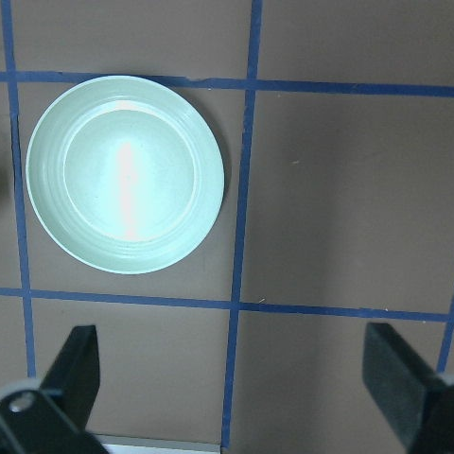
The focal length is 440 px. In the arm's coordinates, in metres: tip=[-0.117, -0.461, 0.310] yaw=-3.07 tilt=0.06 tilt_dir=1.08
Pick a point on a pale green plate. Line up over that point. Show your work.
Pale green plate: pixel (127, 180)
Where the gripper would land: (225, 190)
Gap right in the picture ~ -0.101 m
Gap up in the picture ~ 0.010 m
Picture right, in the arm's axes = (cos(yaw), sin(yaw)) = (cos(-3.07), sin(-3.07)) = (-0.997, -0.072)
Picture up, in the arm's axes = (-sin(yaw), cos(yaw)) = (0.072, -0.997)
Move = gap right * picture right + gap up * picture up = -0.101 * (-0.997, -0.072) + 0.010 * (0.072, -0.997) = (0.101, -0.003) m
Goal = tip + move = (-0.117, -0.461) + (0.101, -0.003) = (-0.016, -0.464) m
Length of the move = sqrt(0.101**2 + (-0.003)**2) = 0.101 m
Lined up to begin with (within 0.02 m)? 0.101 >= 0.02, so no
